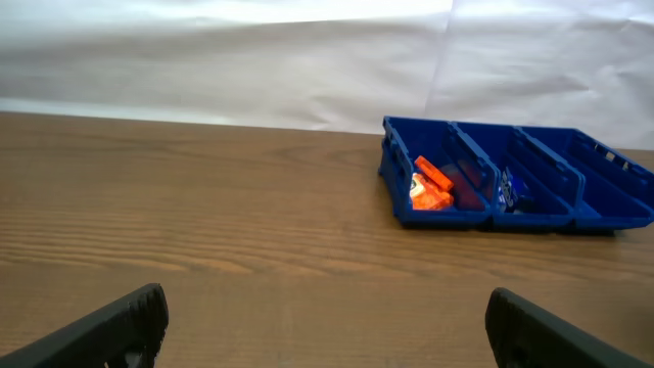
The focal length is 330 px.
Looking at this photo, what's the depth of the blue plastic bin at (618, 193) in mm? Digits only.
405

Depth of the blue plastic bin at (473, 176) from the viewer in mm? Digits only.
393

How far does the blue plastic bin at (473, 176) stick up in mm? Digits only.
85

